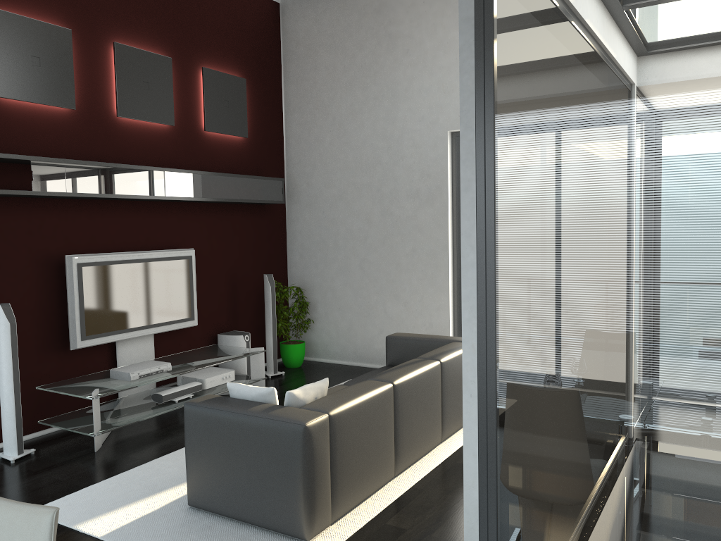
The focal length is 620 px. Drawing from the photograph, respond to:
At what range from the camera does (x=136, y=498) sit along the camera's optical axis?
155 inches

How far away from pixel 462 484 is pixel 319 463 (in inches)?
46.5

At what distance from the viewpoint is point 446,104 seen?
6769 millimetres

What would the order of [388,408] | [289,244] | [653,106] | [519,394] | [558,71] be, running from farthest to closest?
[289,244], [388,408], [519,394], [558,71], [653,106]

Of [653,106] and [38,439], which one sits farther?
[38,439]

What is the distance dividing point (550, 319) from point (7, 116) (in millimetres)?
4794

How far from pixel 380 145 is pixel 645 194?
5.72m

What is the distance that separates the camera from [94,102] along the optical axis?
18.5 ft

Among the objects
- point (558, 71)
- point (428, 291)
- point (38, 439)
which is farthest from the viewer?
point (428, 291)

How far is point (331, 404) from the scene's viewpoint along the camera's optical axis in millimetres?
3587

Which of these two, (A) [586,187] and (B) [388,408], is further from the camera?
(B) [388,408]

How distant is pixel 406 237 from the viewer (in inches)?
281

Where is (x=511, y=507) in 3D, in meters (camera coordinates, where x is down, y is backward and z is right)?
(0.73, -1.93, 0.47)

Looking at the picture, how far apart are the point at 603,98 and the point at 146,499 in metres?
3.53

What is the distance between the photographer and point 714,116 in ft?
5.17

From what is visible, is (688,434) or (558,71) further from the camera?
(558,71)

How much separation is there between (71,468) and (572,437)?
388cm

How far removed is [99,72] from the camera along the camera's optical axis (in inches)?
223

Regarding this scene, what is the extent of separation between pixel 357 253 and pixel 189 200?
2.16 m

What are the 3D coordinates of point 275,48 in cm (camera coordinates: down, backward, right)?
(-277, -778, -106)

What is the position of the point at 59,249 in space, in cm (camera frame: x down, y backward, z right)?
(-18, -536, -258)

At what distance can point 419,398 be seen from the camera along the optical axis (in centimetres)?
441

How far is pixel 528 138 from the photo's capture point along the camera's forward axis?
5.97 feet
